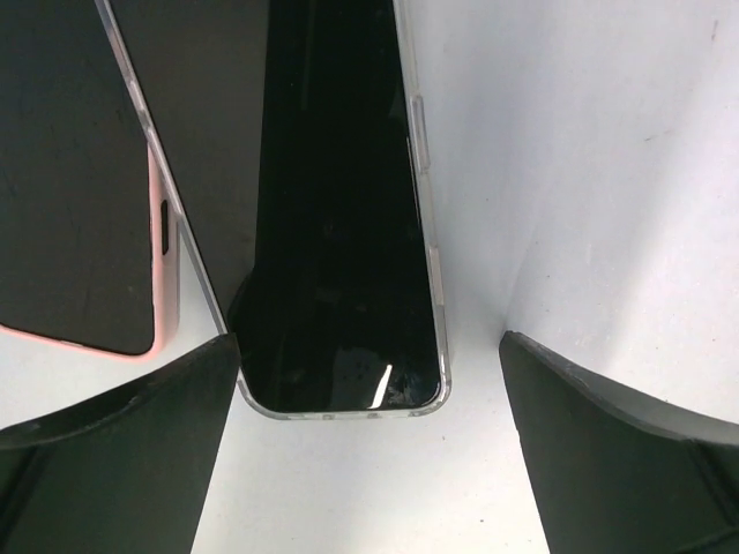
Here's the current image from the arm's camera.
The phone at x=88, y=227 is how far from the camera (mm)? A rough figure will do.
144 millimeters.
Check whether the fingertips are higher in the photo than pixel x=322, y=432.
Yes.
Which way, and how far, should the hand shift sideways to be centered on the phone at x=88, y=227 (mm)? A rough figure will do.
Left by 90 millimeters.
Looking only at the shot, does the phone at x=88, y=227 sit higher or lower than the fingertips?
Higher.
